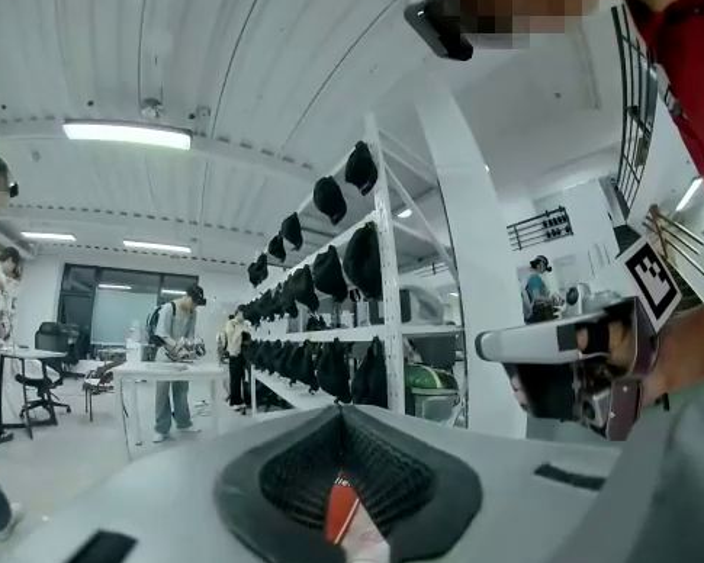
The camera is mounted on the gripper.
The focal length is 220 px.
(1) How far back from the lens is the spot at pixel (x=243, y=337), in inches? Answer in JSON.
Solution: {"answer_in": 93.2}
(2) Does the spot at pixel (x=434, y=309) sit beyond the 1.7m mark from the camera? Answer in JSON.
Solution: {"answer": false}
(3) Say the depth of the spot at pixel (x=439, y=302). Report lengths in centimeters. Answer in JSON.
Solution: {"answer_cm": 99.6}
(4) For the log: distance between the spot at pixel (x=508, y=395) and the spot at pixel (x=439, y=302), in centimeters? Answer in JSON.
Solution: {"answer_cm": 51.5}
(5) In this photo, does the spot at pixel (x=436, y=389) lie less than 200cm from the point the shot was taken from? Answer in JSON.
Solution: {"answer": true}
